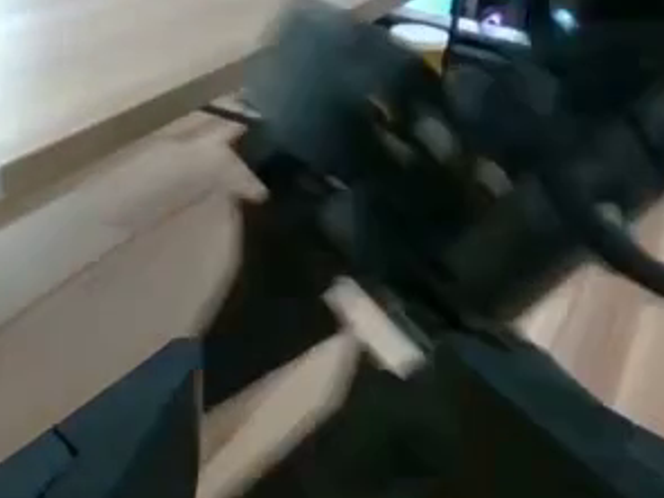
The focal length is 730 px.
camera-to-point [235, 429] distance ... 29.9 centimetres.
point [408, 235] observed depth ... 19.4 centimetres.
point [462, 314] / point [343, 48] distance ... 7.4 centimetres.
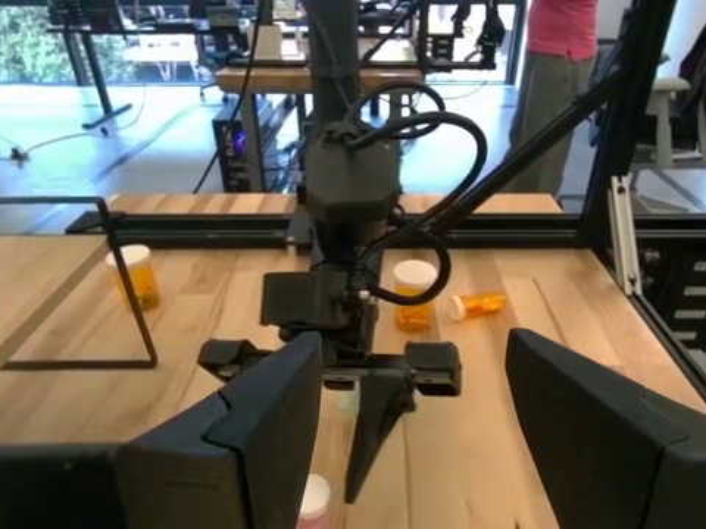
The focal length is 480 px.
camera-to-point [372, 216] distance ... 30.6 centimetres.
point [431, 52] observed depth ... 209.1 centimetres.
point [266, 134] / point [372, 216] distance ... 187.6 centimetres.
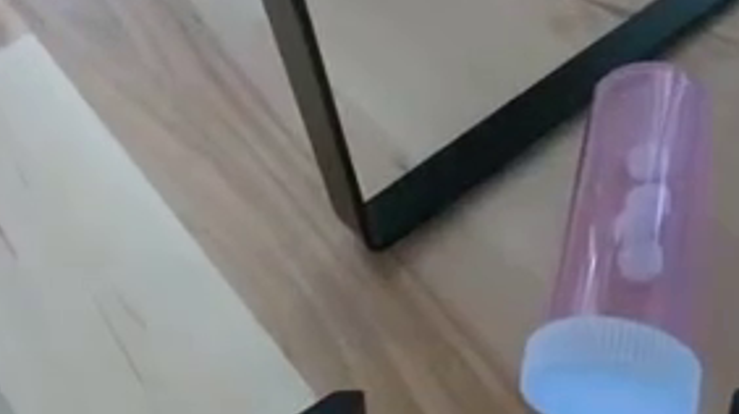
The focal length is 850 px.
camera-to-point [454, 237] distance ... 16.1 centimetres.
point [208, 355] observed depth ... 15.6 centimetres.
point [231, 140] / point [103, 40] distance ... 4.9 centimetres.
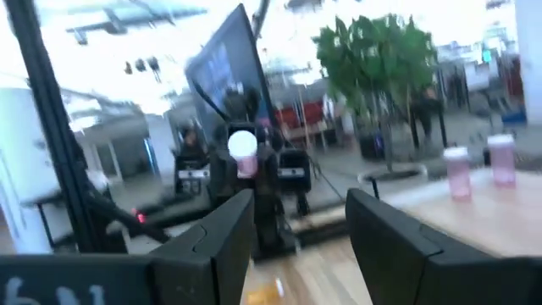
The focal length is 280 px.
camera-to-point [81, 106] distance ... 430.0 centimetres.
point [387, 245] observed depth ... 7.4 centimetres.
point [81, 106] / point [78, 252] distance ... 469.6 centimetres.
